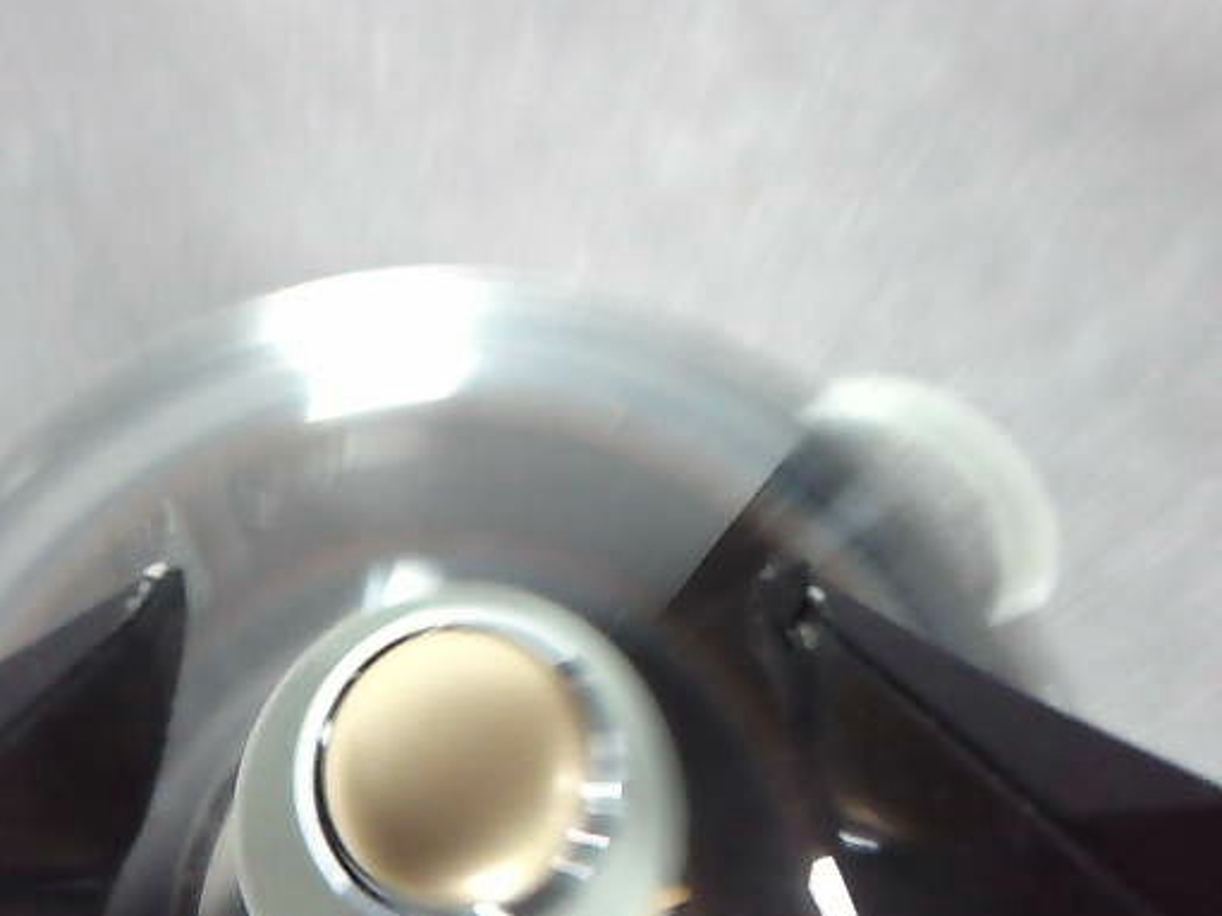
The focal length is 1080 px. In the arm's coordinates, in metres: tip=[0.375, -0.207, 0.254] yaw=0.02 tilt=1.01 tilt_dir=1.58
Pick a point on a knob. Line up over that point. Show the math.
Knob: pixel (457, 764)
Going straight down, the gripper lands at: (471, 721)
Offset right in the image: about -0.002 m
Offset up in the image: about -0.006 m
Image right, in the arm's axes = (cos(yaw), sin(yaw)) = (cos(0.02), sin(0.02)) = (1.000, 0.020)
Image up, in the arm's axes = (-sin(yaw), cos(yaw)) = (-0.020, 1.000)
Move = offset right * image right + offset up * image up = -0.002 * (1.000, 0.020) + (-0.006) * (-0.020, 1.000) = (-0.002, -0.006) m
Target = tip + move = (0.375, -0.207) + (-0.002, -0.006) = (0.373, -0.213) m
Length of the move = sqrt((-0.002)^2 + (-0.006)^2) = 0.006 m
Already lined up (within 0.02 m)? 0.006 < 0.02, so yes
